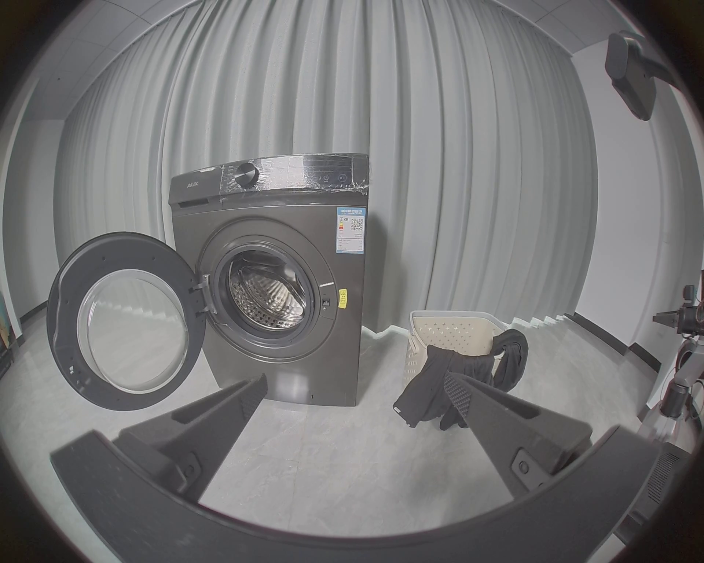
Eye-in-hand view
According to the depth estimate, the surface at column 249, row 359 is 58.4 cm from the camera.
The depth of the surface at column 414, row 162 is 90.4 cm.
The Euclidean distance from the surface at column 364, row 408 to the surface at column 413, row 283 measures 72.7 cm.
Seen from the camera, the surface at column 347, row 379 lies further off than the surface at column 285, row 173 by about 20.6 cm.
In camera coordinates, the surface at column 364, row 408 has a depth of 66.6 cm.
